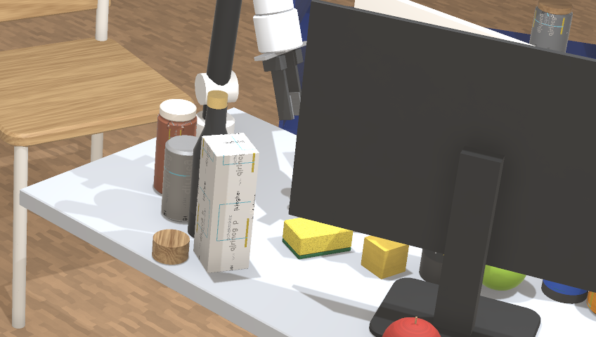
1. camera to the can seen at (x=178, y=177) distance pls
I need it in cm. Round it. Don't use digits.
two hundred twenty-five centimetres
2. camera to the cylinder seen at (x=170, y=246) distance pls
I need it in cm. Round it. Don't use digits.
two hundred sixteen centimetres
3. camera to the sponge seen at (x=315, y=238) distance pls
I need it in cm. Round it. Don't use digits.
two hundred twenty-two centimetres
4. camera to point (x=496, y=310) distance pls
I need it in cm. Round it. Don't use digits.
two hundred thirteen centimetres
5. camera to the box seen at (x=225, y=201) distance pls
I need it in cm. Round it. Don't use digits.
two hundred twelve centimetres
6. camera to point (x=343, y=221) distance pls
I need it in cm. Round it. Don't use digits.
two hundred nine centimetres
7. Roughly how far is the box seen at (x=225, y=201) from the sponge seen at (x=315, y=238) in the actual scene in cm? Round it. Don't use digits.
seventeen centimetres
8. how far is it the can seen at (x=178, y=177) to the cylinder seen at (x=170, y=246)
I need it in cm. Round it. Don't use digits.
fourteen centimetres
